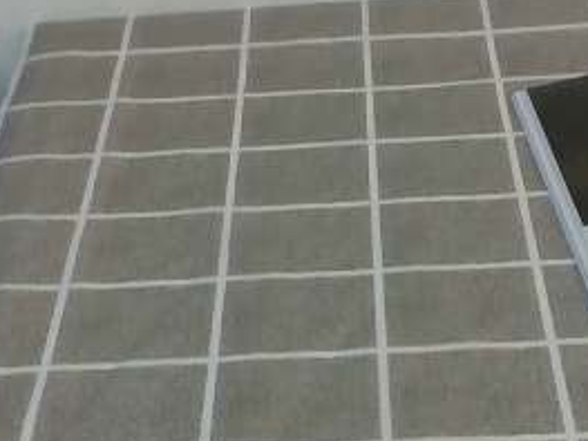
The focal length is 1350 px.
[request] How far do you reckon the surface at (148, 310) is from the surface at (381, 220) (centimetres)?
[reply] 8.4 centimeters
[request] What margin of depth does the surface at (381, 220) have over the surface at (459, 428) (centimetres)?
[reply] 8.3 centimeters
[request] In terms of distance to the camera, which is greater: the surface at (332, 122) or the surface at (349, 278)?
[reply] the surface at (332, 122)
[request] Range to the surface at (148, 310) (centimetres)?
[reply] 41.8 centimeters
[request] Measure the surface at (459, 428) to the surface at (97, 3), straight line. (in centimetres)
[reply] 28.8 centimeters
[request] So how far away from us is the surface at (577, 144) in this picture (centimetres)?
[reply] 46.8 centimeters
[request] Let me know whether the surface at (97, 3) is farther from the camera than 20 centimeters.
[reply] yep
